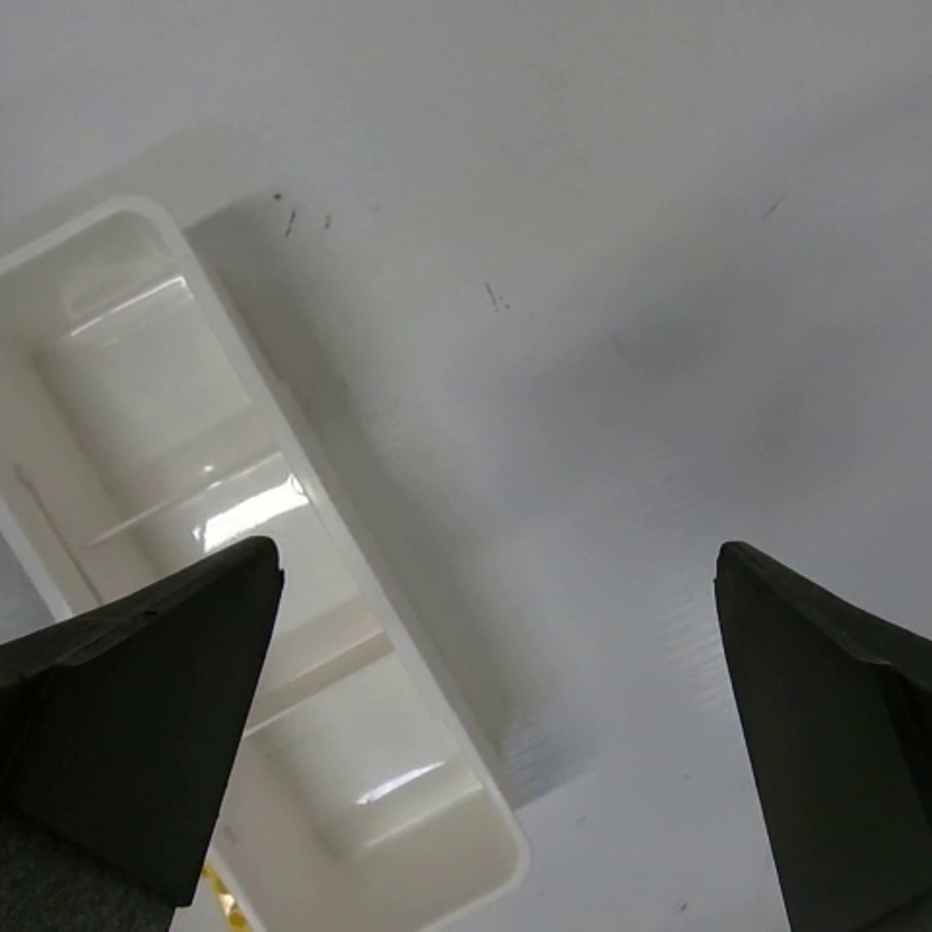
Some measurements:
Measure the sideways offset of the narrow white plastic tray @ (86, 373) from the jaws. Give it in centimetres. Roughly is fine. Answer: left 17cm
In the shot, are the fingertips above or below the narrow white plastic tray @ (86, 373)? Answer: below
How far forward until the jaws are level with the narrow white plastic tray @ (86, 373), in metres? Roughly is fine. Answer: about 0.14m
